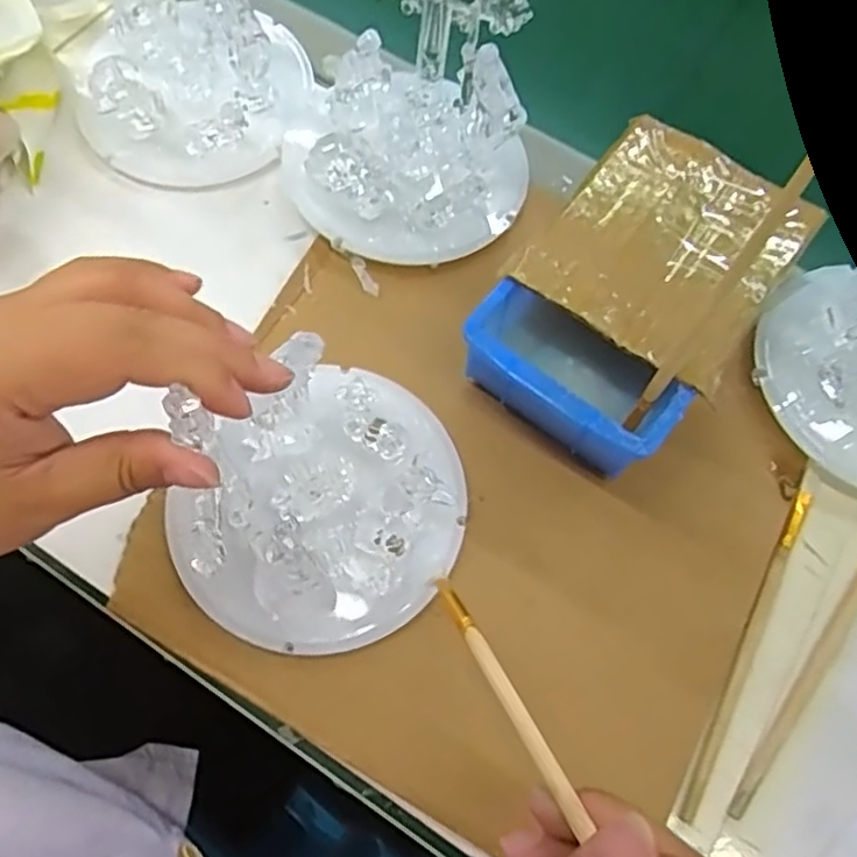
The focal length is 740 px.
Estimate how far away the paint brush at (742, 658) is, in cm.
32.0
